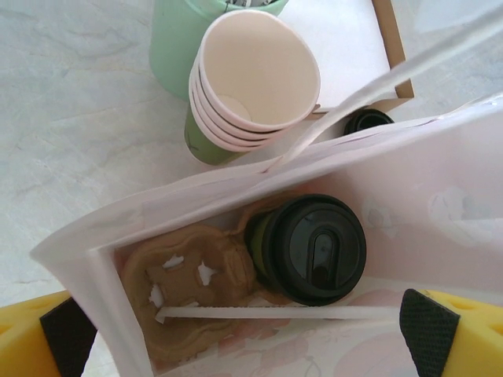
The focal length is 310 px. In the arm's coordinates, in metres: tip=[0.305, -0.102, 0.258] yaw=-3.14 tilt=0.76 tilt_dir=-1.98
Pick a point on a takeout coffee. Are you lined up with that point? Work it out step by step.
Takeout coffee: pixel (314, 247)
Going straight down, the gripper lands at: (168, 277)
Gap right in the picture ~ 0.094 m
Gap up in the picture ~ 0.023 m
Picture right, in the arm's axes = (cos(yaw), sin(yaw)) = (cos(-3.14), sin(-3.14)) = (-1.000, -0.002)
Picture up, in the arm's axes = (-sin(yaw), cos(yaw)) = (0.002, -1.000)
Move = gap right * picture right + gap up * picture up = 0.094 * (-1.000, -0.002) + 0.023 * (0.002, -1.000) = (-0.094, -0.023) m
Target = tip + move = (0.305, -0.102) + (-0.094, -0.023) = (0.211, -0.125) m
Distance to move = sqrt((-0.094)**2 + (-0.023)**2) = 0.097 m
Lined up (within 0.02 m)? 0.097 >= 0.02, so no
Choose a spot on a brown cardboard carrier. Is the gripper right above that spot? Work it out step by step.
Brown cardboard carrier: pixel (185, 290)
Going straight down, the gripper lands at: (168, 277)
Gap right in the picture ~ 0.015 m
Gap up in the picture ~ -0.013 m
Picture right, in the arm's axes = (cos(yaw), sin(yaw)) = (cos(-3.14), sin(-3.14)) = (-1.000, -0.002)
Picture up, in the arm's axes = (-sin(yaw), cos(yaw)) = (0.002, -1.000)
Move = gap right * picture right + gap up * picture up = 0.015 * (-1.000, -0.002) + (-0.013) * (0.002, -1.000) = (-0.015, 0.013) m
Target = tip + move = (0.305, -0.102) + (-0.015, 0.013) = (0.290, -0.089) m
Distance to move = sqrt((-0.015)**2 + 0.013**2) = 0.01985 m
Lined up (within 0.02 m)? 0.01985 < 0.02, so yes
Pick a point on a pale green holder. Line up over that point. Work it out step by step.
Pale green holder: pixel (177, 47)
Going straight down, the gripper lands at: (168, 277)
Gap right in the picture ~ -0.010 m, ignoring height (the point only appears right of the landing spot because of the viewpoint)
Gap up in the picture ~ 0.199 m
Picture right, in the arm's axes = (cos(yaw), sin(yaw)) = (cos(-3.14), sin(-3.14)) = (-1.000, -0.002)
Picture up, in the arm's axes = (-sin(yaw), cos(yaw)) = (0.002, -1.000)
Move = gap right * picture right + gap up * picture up = -0.010 * (-1.000, -0.002) + 0.199 * (0.002, -1.000) = (0.010, -0.199) m
Target = tip + move = (0.305, -0.102) + (0.010, -0.199) = (0.315, -0.301) m
Distance to move = sqrt(0.010**2 + (-0.199)**2) = 0.199 m
Lined up to begin with (within 0.02 m)? 0.199 >= 0.02, so no
